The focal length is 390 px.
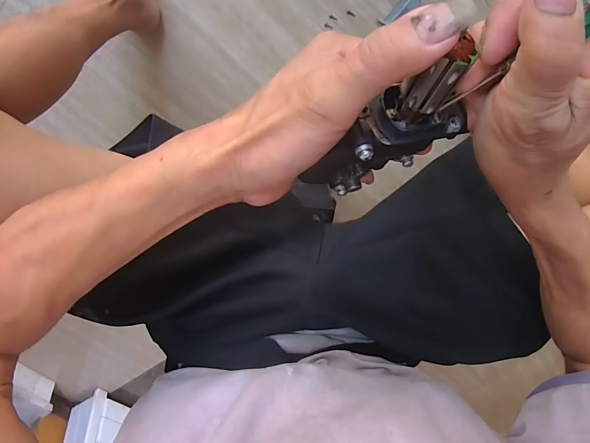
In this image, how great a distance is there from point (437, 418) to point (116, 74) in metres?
0.61

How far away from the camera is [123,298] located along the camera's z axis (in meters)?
0.33

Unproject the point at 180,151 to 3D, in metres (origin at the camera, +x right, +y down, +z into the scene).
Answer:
(-0.054, -0.034, 0.181)

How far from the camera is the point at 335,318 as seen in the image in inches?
14.31

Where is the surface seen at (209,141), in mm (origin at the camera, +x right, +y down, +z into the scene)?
(-40, -38, 180)

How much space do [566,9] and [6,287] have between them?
28.8 cm

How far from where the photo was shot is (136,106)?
1.928 feet

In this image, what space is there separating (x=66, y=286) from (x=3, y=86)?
0.567 ft

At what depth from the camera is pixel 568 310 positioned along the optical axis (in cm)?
23.5

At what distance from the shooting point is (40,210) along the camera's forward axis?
184mm

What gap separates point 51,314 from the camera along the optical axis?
7.74 inches

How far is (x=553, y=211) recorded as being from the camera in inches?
6.88

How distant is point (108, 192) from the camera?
18.4cm

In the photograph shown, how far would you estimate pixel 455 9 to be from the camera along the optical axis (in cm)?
11.6

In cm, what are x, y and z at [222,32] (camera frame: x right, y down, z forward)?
(-10.7, -28.7, 53.9)
